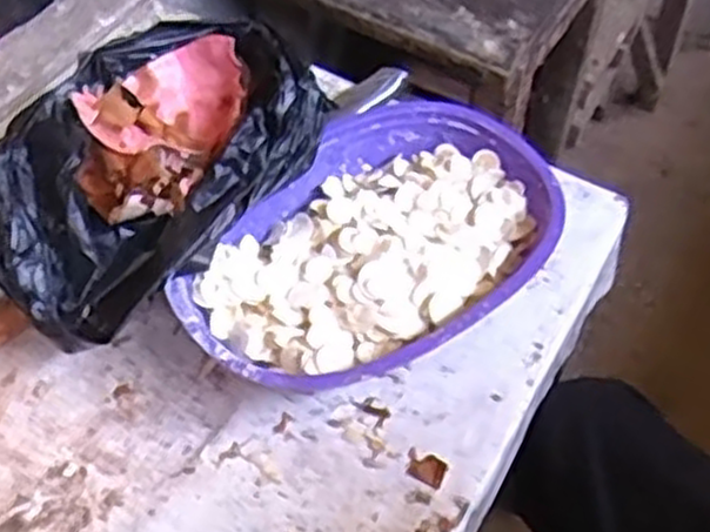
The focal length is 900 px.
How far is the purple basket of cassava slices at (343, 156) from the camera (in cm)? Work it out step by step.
Edge pixels: (246, 378), (505, 122)
True span ≈ 28.2 cm
Apparent span = √((505 − 246)² + (378 − 122)²) = 364 px
Distance from the camera = focal length × true span ÷ apparent span = 900 × 28.2 ÷ 364 = 69.7 cm
